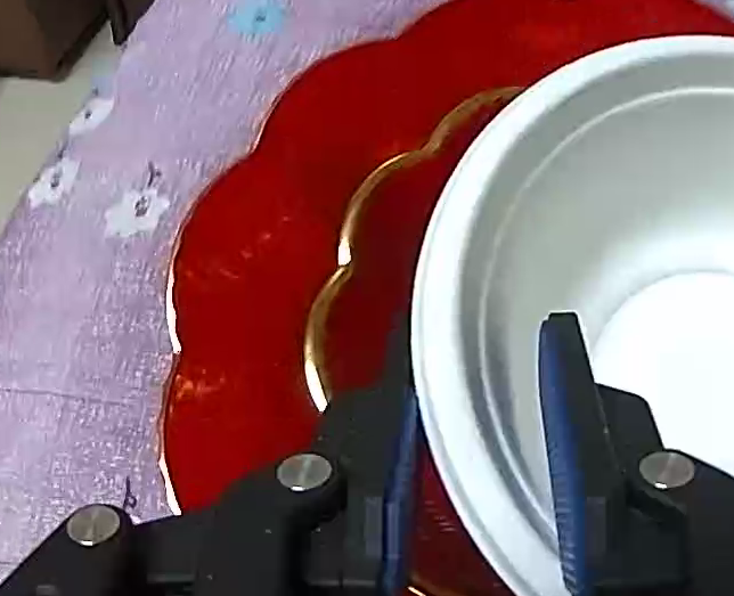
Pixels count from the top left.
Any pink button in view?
No.

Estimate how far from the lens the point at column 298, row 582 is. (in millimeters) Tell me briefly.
Roughly 72 mm.

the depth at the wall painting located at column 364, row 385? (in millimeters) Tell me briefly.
No wall painting in view, so I can't say.

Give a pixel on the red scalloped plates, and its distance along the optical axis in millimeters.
column 267, row 252, 152 mm

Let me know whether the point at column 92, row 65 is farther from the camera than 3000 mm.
No.

